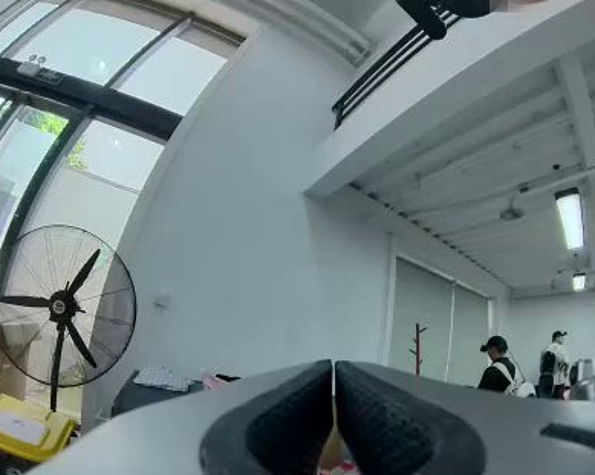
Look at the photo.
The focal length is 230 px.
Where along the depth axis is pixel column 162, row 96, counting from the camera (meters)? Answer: About 2.198 m.
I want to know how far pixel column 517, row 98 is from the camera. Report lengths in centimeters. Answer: About 97.8 cm from the camera.
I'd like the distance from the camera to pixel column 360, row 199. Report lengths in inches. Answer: Pixel column 360, row 199 sits about 94.9 in away.
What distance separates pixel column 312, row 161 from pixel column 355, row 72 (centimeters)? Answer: Around 214.9 cm, point to point.
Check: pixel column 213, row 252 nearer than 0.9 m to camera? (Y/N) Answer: N
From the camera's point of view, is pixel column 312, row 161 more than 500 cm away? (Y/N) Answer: N
